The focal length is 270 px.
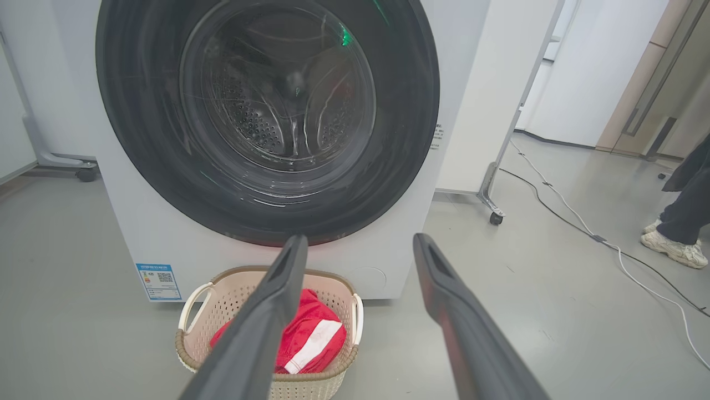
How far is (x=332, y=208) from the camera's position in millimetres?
486

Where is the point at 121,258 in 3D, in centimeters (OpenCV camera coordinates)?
(-60.2, 11.4, 67.2)

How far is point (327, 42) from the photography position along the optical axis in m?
0.402

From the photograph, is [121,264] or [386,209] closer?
[386,209]

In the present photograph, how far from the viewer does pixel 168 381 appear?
0.472m

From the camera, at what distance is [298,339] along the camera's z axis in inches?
17.81

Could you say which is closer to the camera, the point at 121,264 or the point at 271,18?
the point at 271,18

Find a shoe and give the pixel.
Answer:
(674, 247)

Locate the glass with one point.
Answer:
[283, 94]

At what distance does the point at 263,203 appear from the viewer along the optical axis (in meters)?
0.489

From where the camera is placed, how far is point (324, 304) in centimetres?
53.0

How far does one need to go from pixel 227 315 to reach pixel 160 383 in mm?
160

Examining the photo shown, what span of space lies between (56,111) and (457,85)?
1.203m

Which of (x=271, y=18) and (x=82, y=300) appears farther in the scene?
(x=82, y=300)

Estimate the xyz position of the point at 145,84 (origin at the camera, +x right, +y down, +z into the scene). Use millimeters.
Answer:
(-288, -176, 356)

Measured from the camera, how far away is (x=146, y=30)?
322 millimetres

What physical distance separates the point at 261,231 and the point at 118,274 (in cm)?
44.8

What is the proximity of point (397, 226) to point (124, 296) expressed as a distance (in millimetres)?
625

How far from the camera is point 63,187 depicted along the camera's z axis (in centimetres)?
84.7
